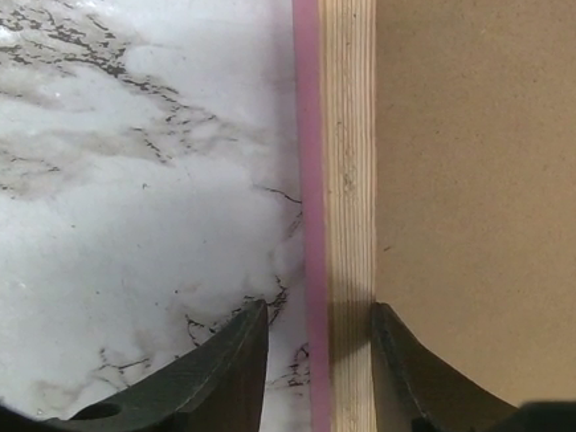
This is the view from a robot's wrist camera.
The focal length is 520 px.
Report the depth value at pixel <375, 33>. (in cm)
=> The depth is 12.8 cm.
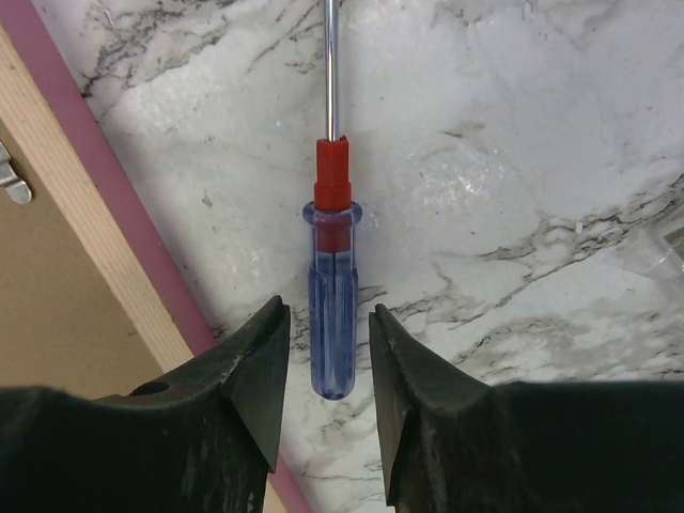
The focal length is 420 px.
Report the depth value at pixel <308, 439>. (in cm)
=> The depth is 20.1 cm.
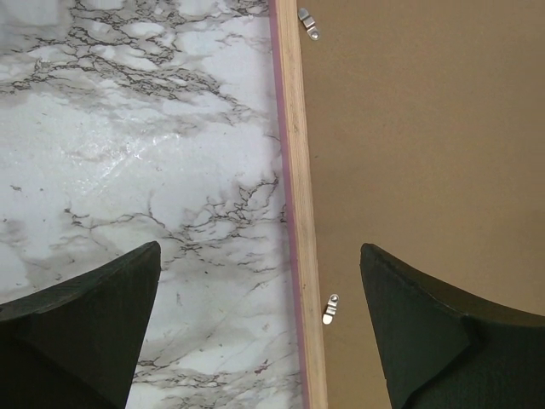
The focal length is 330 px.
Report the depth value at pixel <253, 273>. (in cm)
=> The depth is 25.7 cm.
